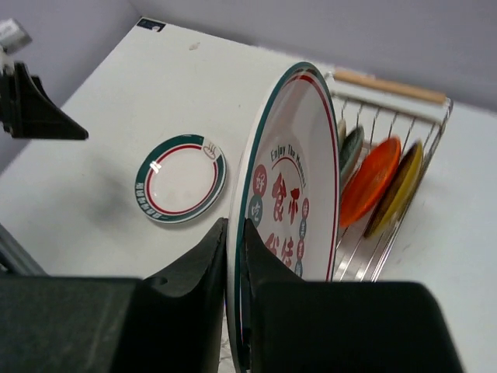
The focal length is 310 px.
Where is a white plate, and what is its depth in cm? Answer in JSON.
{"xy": [287, 189], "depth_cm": 20.6}
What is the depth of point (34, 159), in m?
0.802
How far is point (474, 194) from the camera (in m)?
0.482
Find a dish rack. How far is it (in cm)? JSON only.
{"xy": [370, 258], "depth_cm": 47.6}
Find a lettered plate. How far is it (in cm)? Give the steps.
Pixel: (182, 176)
Endpoints: (145, 214), (214, 145)
Size in the image = √((214 - 145)² + (214 - 145)²) = 98 px
Physical size ≈ 19.6 cm
Distance from the camera = focal length · physical size / size in the image = 310 · 19.6 / 98 = 62.0 cm
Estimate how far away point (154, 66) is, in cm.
82.7
